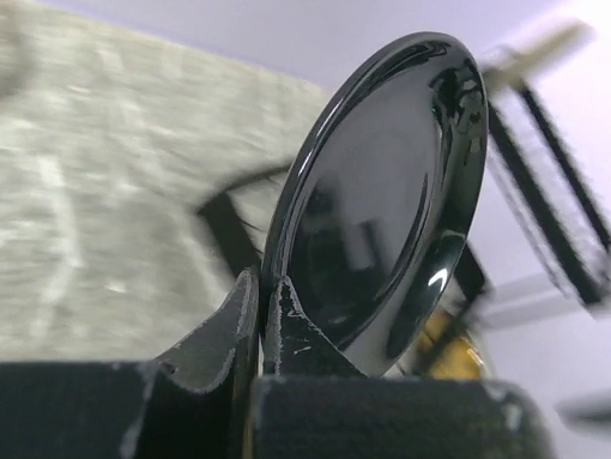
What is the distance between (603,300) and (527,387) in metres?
0.39

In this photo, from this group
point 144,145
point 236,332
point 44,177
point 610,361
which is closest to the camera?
point 236,332

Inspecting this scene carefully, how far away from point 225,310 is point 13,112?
1.225 ft

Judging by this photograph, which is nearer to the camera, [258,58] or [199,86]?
[199,86]

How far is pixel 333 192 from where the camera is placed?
0.582 ft

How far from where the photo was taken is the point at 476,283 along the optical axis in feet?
2.38

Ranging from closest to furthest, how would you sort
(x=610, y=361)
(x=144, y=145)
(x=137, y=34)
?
1. (x=144, y=145)
2. (x=137, y=34)
3. (x=610, y=361)

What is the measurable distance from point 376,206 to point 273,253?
0.252 feet

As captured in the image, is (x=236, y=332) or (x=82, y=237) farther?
(x=82, y=237)

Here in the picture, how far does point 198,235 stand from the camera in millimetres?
465

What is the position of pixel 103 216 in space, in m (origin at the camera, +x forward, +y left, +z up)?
(0.402, 0.176, 0.012)

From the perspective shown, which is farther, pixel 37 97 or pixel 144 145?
pixel 144 145

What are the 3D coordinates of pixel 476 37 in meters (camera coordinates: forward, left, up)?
(0.747, -0.270, 0.304)

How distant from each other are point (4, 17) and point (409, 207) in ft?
1.36

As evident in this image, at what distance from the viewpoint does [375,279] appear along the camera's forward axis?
0.21m

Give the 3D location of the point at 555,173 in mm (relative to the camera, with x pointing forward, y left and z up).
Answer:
(610, -320, 72)

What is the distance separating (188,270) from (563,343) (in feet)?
1.99

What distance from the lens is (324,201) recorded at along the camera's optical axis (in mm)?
175

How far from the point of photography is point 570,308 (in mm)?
730

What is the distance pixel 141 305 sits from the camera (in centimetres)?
39.6

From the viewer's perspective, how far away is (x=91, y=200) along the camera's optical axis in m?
0.40

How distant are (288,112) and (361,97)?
1.686 ft

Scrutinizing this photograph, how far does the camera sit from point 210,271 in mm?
458
